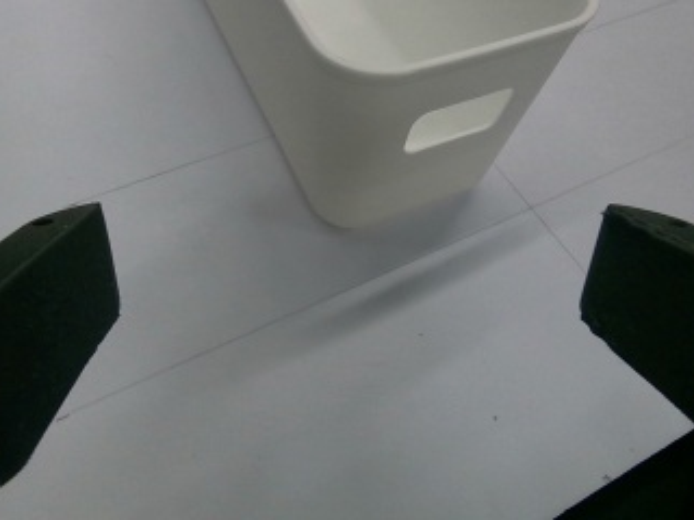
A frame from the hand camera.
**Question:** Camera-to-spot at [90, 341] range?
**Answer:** Roughly 0.080 m.

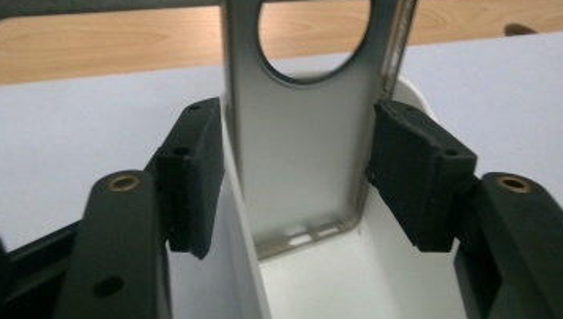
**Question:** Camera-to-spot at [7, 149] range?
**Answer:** Roughly 0.212 m.

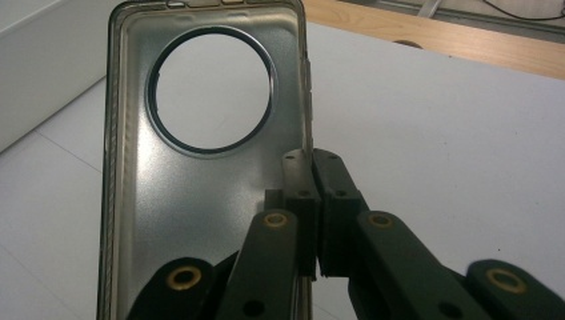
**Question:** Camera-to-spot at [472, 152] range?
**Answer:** Roughly 0.250 m.

